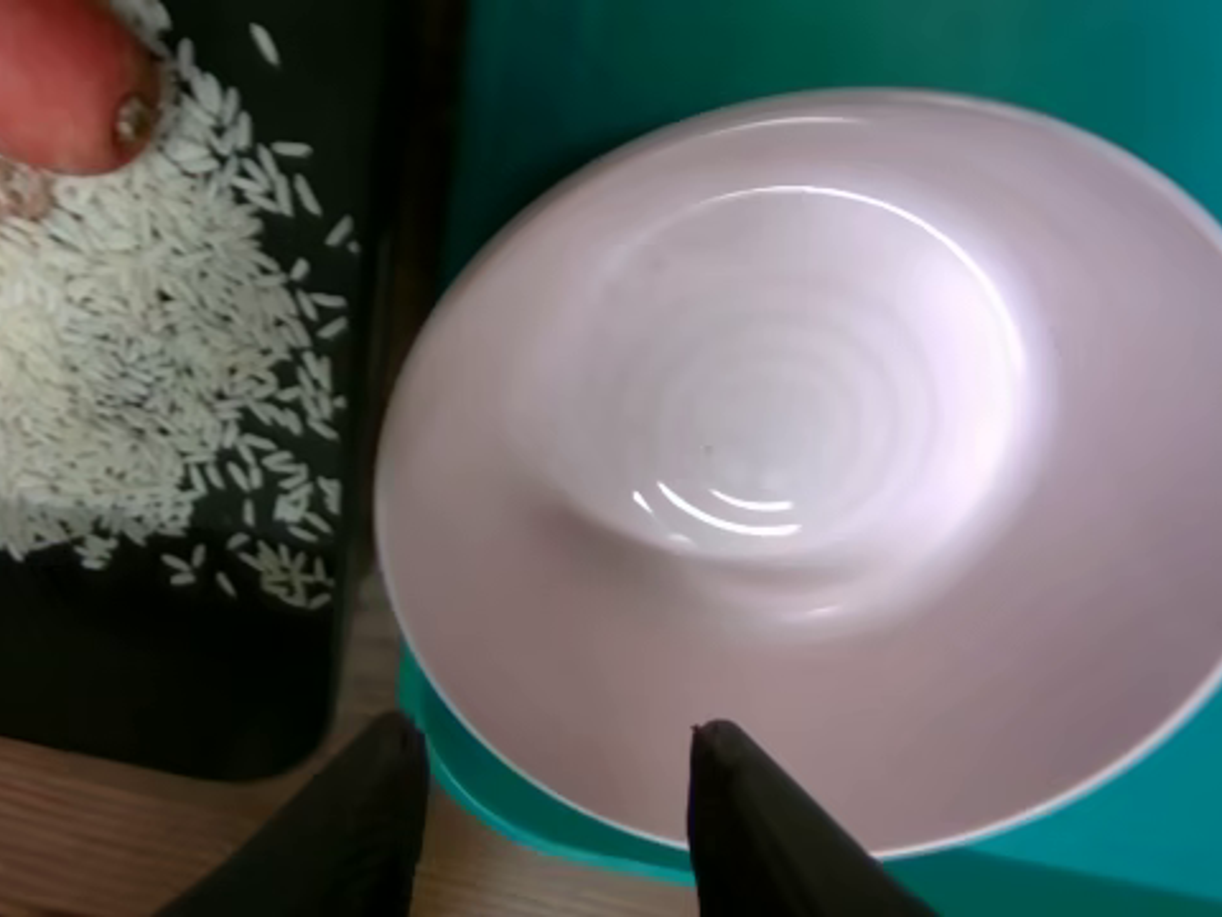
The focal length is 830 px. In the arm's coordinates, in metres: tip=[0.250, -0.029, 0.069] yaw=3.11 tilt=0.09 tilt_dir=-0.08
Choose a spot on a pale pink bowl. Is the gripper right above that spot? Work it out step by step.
Pale pink bowl: pixel (843, 469)
Going straight down, the gripper lands at: (591, 474)
Error right in the image ≈ 0.047 m
Error up in the image ≈ 0.002 m
Image right, in the arm's axes = (cos(yaw), sin(yaw)) = (cos(3.11), sin(3.11)) = (-1.000, 0.032)
Image up, in the arm's axes = (-sin(yaw), cos(yaw)) = (-0.032, -1.000)
Move = error right × image right + error up × image up = 0.047 × (-1.000, 0.032) + 0.002 × (-0.032, -1.000) = (-0.047, 0.000) m
Target = tip + move = (0.250, -0.029) + (-0.047, 0.000) = (0.203, -0.029) m
Distance to move = √((-0.047)² + 0.000²) = 0.047 m
Lined up (within 0.02 m)? 0.047 ≥ 0.02, so no
